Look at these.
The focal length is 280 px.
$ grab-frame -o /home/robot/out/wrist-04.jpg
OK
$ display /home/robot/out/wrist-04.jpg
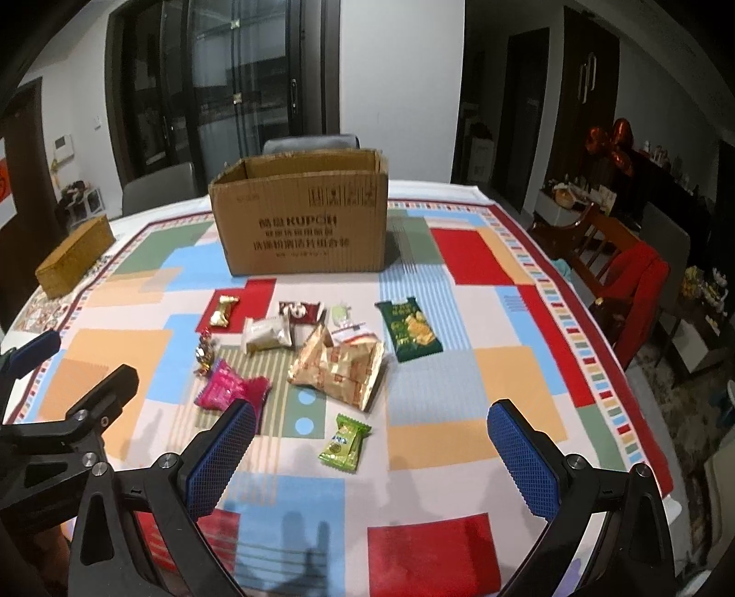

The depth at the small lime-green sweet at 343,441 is 215 mm.
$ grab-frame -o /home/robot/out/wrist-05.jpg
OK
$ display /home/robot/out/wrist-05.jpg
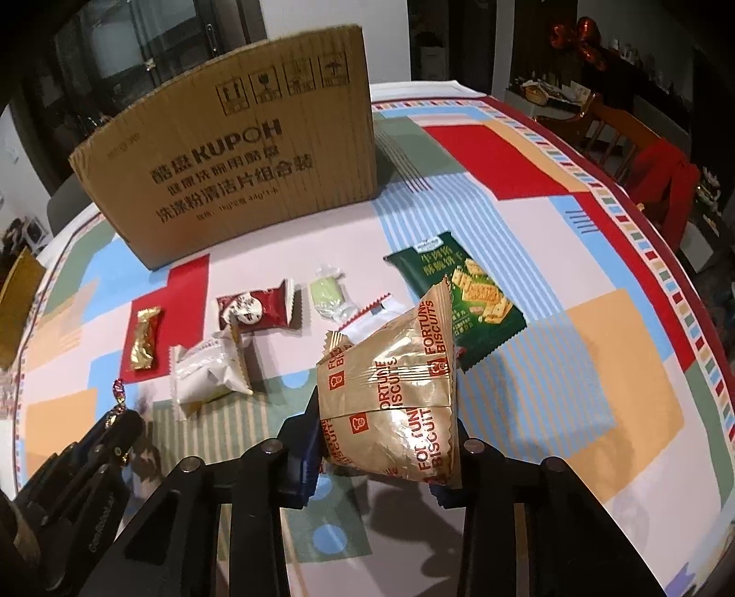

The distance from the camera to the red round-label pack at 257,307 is 158 mm.
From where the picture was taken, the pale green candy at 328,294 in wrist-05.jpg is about 169 mm away.
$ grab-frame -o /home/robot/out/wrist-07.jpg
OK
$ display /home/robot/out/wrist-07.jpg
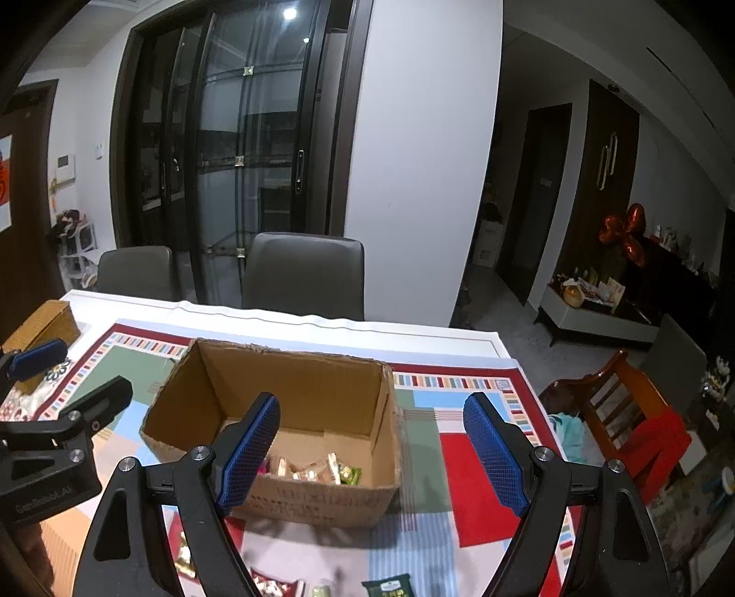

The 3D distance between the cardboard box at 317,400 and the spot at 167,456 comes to 193 mm.
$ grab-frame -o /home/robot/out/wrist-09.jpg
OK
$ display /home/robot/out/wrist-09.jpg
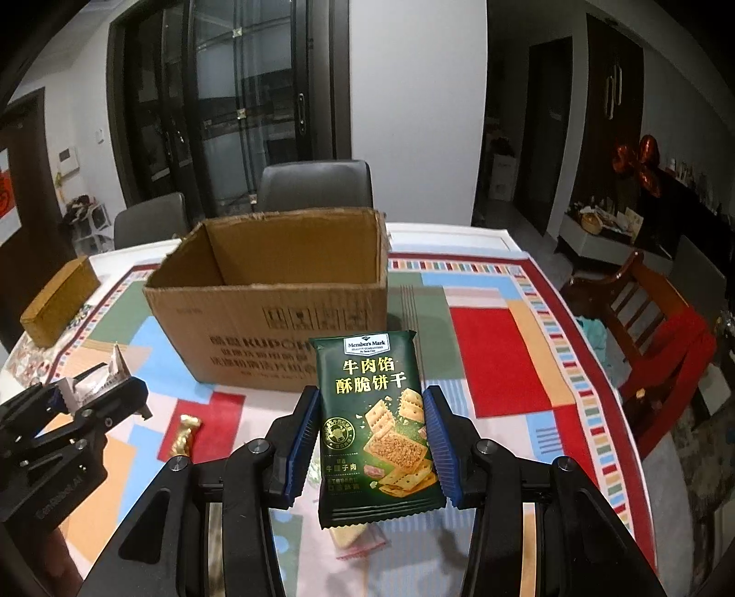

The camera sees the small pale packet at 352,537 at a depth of 181 mm.
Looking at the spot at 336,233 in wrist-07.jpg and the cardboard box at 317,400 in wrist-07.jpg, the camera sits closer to the cardboard box at 317,400 in wrist-07.jpg.
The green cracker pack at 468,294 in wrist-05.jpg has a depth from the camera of 160 mm.
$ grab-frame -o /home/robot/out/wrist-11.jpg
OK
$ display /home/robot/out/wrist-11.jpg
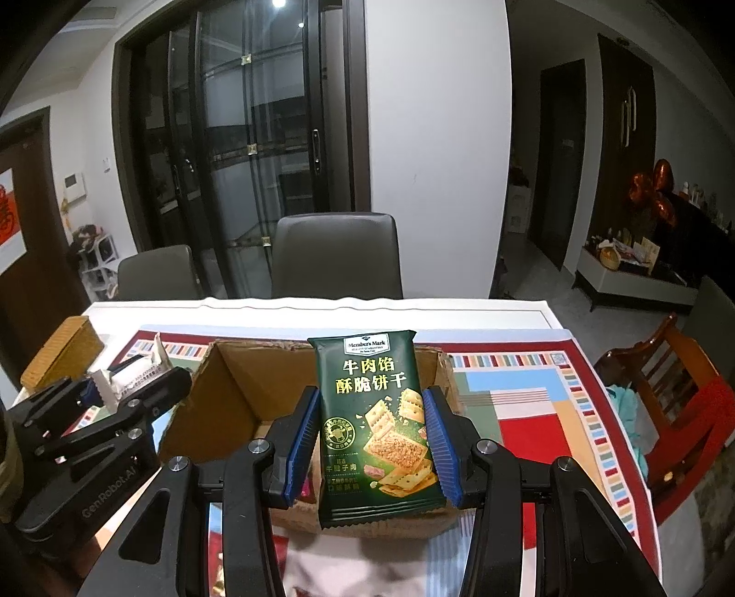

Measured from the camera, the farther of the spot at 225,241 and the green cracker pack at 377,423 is the spot at 225,241.
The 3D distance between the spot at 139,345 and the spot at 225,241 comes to 1137 mm.
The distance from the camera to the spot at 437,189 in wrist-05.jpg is 230 mm.
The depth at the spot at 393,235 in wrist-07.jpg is 1247 mm.
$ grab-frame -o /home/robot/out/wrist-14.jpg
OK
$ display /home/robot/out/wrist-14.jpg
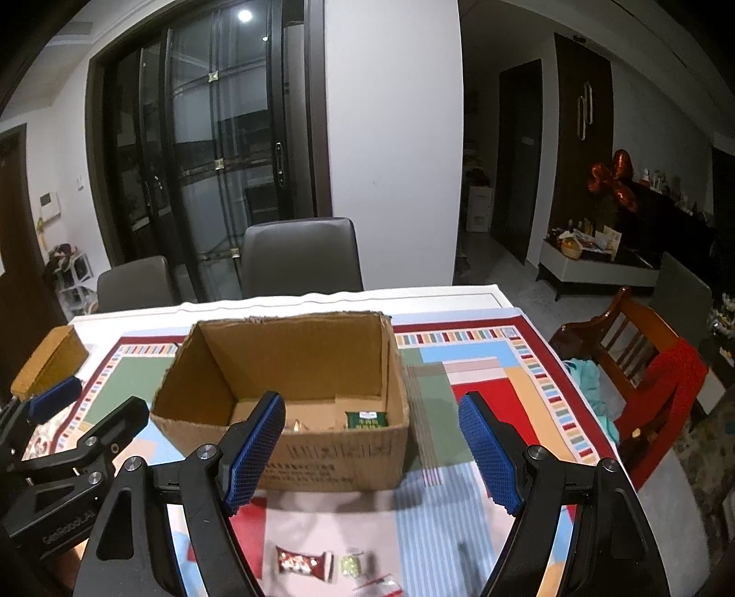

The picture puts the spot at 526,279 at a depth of 2246 mm.
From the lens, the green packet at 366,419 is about 323 mm away.
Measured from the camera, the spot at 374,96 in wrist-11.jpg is 873 mm away.
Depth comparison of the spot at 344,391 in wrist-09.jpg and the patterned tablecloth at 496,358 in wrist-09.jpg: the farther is the patterned tablecloth at 496,358 in wrist-09.jpg.
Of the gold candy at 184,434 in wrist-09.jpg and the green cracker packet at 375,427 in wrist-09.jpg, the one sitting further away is the gold candy.
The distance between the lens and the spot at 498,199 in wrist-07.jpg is 3108 mm.
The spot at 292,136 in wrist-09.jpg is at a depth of 1175 mm.
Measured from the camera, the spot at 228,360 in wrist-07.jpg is 302 mm away.
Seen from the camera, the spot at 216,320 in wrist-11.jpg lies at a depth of 553 mm.
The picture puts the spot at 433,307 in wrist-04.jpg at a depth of 355 mm.
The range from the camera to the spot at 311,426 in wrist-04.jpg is 237 mm.
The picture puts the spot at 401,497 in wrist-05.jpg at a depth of 117 mm.
